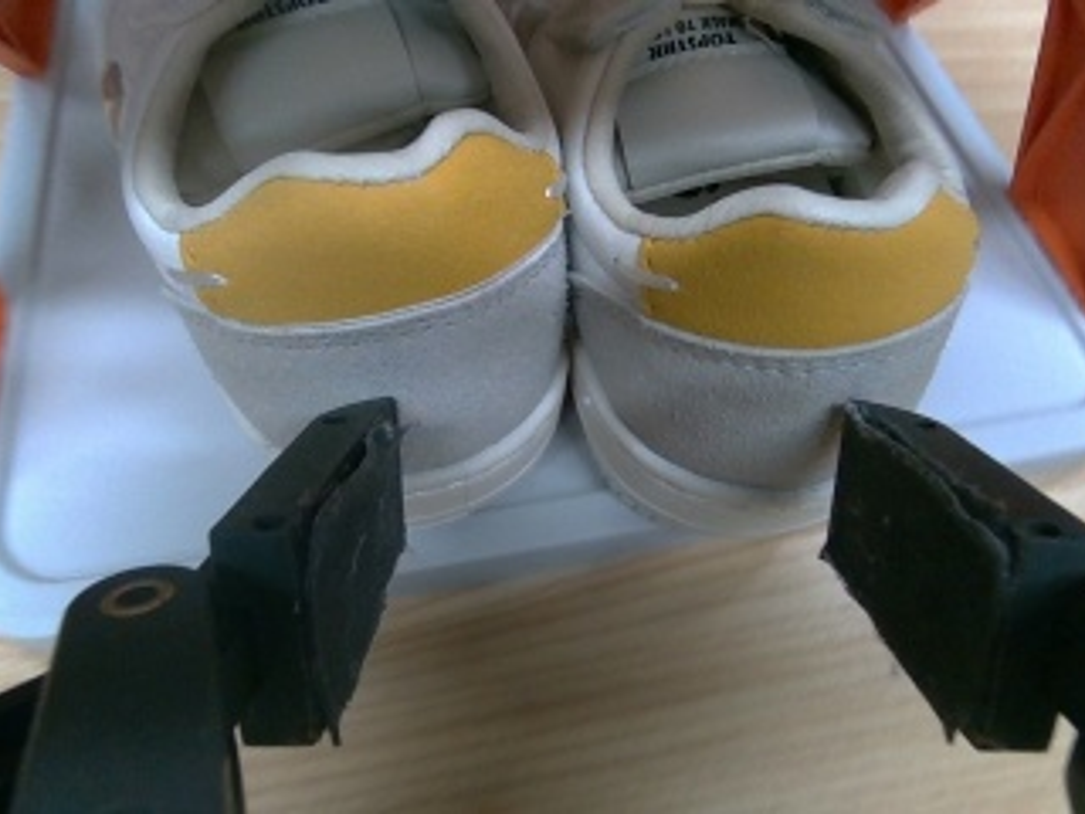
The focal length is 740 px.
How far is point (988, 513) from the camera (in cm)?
7.1
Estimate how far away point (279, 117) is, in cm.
9.2
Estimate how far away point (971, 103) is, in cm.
21.8
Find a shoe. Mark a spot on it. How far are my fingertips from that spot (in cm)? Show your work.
Where the fingertips would meet: at (612, 456), depth ≈ 11.4 cm
Shoe: at (340, 178), depth ≈ 7.7 cm
Forward = object depth − fingertip depth = 7.7 − 11.4 = -3.7 cm
Right of the fingertips ≈ -3.1 cm
Down from the fingertips ≈ -3.1 cm
Straight-line distance = √(forward² + right² + down²) = √((-3.7)² + (-3.1)² + (-3.1)²) = 5.7 cm
